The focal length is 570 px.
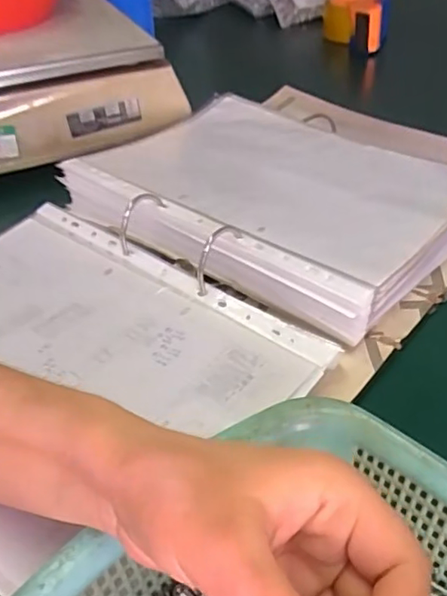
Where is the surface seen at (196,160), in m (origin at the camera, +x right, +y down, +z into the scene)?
(-0.023, -0.125, 0.560)

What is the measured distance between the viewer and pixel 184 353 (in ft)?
1.302

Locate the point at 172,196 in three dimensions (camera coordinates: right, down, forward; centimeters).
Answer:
(-4.0, -8.0, 49.1)

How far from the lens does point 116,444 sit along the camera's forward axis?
0.639ft

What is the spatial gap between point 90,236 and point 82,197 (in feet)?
0.175

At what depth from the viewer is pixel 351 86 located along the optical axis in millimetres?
920

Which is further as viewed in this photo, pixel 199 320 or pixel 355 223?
pixel 355 223

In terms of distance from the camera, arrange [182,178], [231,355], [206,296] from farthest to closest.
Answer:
1. [182,178]
2. [206,296]
3. [231,355]

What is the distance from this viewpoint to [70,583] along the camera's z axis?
225 mm

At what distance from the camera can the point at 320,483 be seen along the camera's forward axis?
176 mm

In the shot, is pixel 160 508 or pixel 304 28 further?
pixel 304 28

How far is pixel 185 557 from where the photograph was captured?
15.5 cm

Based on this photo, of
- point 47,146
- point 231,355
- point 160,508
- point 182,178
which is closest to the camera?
point 160,508

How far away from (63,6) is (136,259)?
0.374 meters

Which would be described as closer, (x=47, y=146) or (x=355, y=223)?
(x=355, y=223)

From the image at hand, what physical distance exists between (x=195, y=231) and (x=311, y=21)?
0.672m

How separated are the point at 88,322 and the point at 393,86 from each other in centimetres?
104.1

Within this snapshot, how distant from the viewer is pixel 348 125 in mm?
695

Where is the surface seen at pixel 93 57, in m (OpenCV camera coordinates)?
(-0.119, -0.220, 0.581)

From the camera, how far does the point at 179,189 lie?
0.501m

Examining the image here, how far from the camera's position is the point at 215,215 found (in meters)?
0.467

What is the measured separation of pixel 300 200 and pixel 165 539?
0.380 meters

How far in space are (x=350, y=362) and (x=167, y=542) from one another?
0.267 metres
